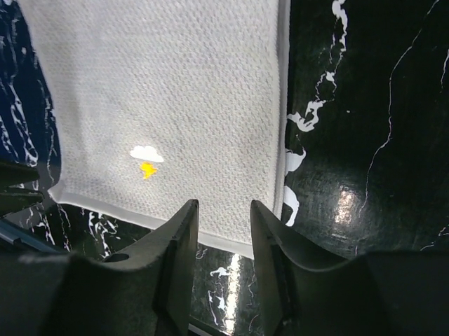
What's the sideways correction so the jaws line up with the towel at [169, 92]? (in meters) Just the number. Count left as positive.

0.045

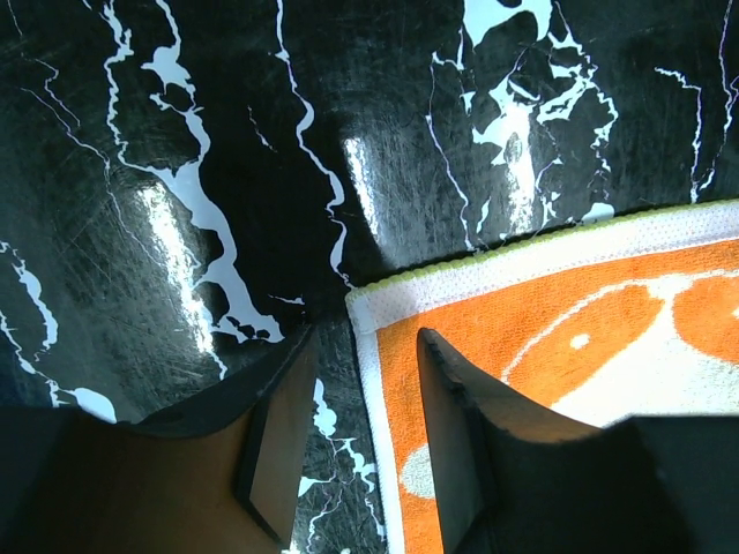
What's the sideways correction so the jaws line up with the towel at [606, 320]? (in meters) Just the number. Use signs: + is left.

-0.093

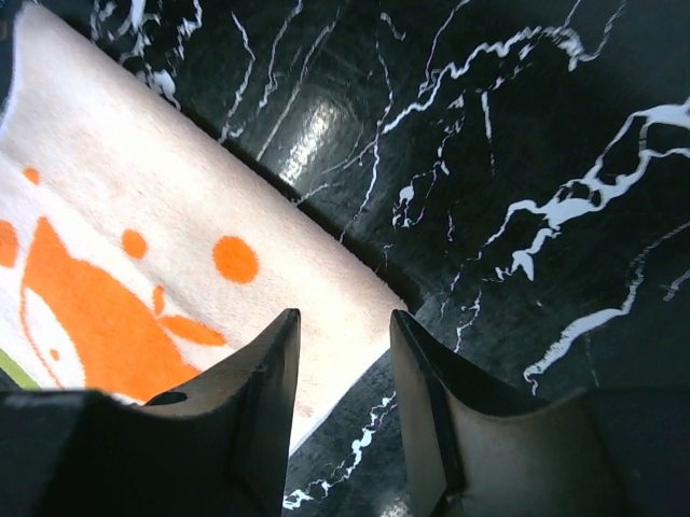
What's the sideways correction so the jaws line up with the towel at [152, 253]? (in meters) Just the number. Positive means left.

0.105

